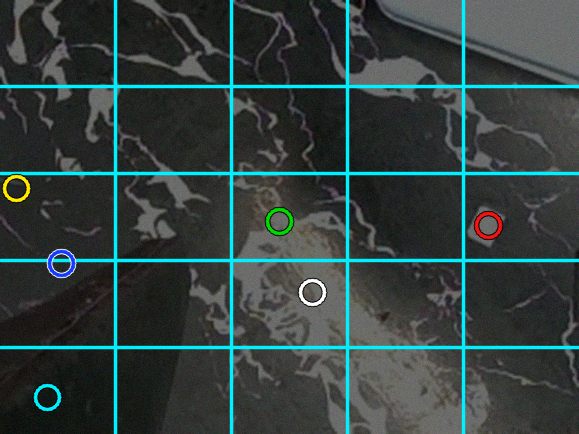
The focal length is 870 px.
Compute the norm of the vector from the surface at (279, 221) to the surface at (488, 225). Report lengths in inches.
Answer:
about 3 inches
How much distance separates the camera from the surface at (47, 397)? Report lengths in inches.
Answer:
about 4 inches
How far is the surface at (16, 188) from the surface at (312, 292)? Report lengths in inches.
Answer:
about 4 inches
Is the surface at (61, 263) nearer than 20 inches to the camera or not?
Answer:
yes
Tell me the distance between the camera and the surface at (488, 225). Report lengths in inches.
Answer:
about 12 inches
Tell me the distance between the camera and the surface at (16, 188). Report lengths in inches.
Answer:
about 13 inches
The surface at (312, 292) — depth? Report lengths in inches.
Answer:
about 13 inches
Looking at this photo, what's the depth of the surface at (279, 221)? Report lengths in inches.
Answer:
about 12 inches
